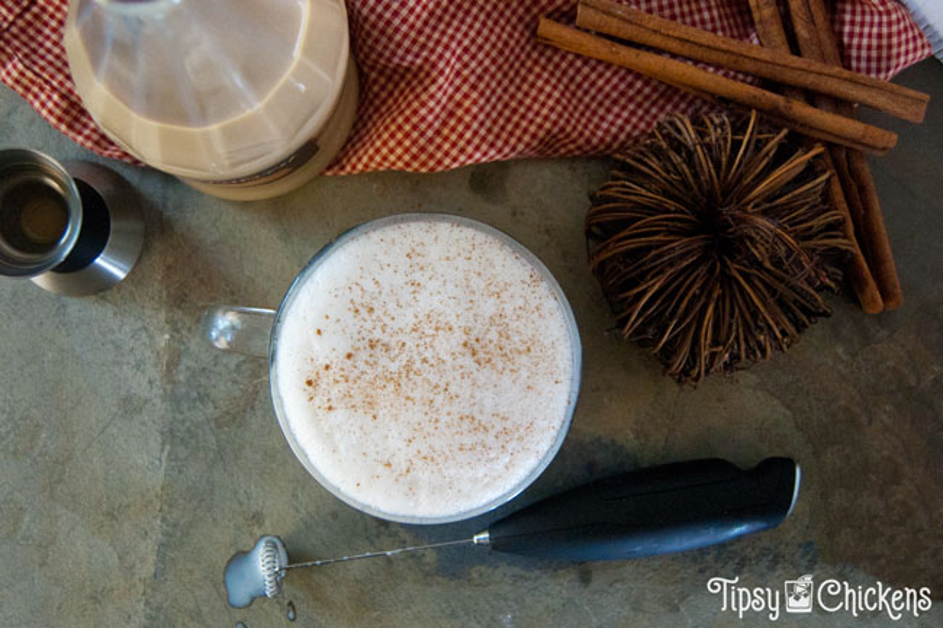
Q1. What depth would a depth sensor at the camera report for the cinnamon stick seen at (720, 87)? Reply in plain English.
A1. Depth: 44.6 centimeters.

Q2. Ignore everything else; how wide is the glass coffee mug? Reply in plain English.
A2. 10.7 centimeters, roughly.

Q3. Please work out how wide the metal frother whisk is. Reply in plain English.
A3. 2.9 centimeters or so.

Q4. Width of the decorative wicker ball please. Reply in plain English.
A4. It's about 9.7 centimeters across.

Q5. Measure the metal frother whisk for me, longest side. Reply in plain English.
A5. Maybe 22.1 centimeters.

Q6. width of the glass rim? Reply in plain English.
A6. I'd say 10.8 centimeters.

